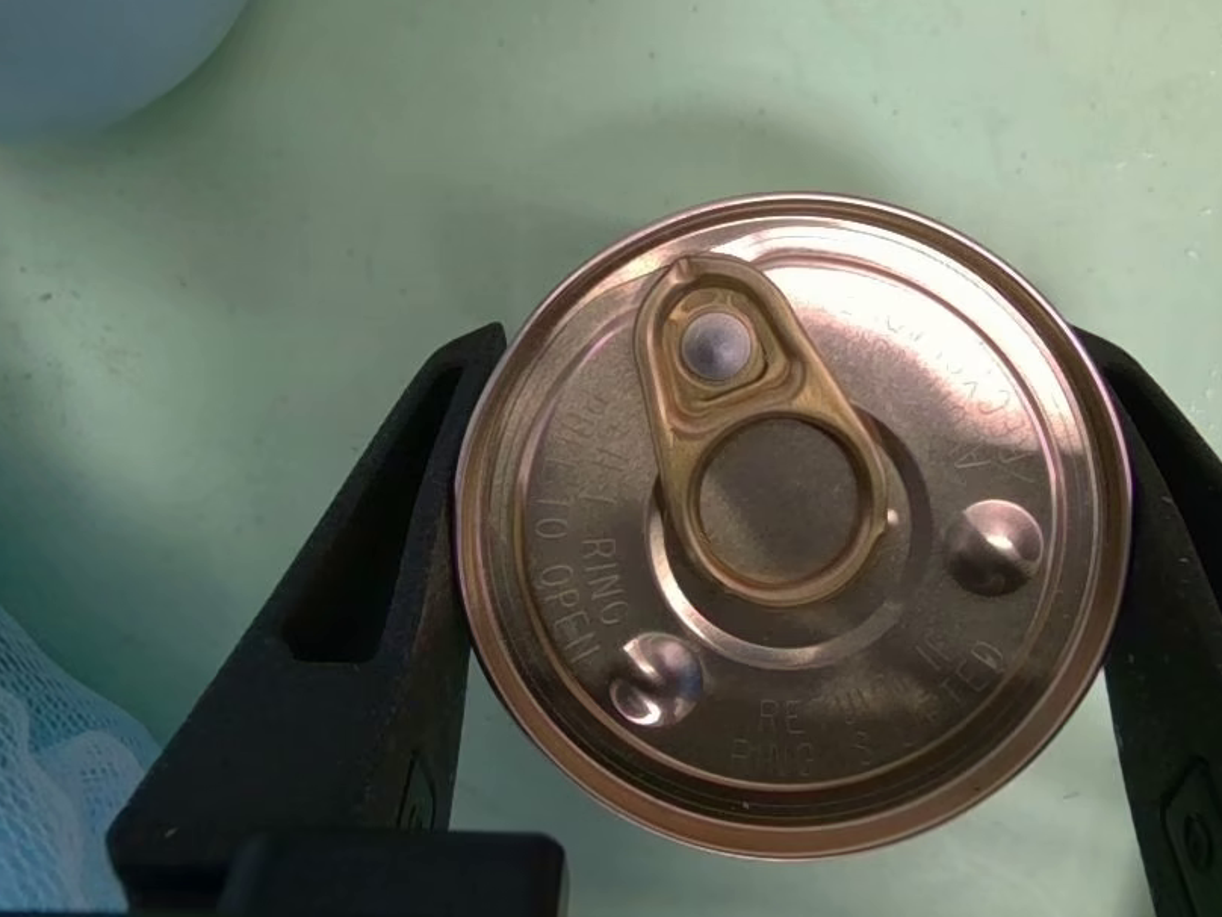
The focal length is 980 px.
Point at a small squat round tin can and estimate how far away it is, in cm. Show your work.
Location: (793, 486)
Edge pixels: (457, 525), (1127, 525)
Size in the image = 1127 − 457 = 670 px
Real size ≈ 6.3 cm
Distance = focal length × real size ÷ size in the image = 980 × 6.3 ÷ 670 = 9.2 cm
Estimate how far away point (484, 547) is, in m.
0.092
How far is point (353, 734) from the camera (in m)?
0.071
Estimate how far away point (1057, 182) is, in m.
0.129
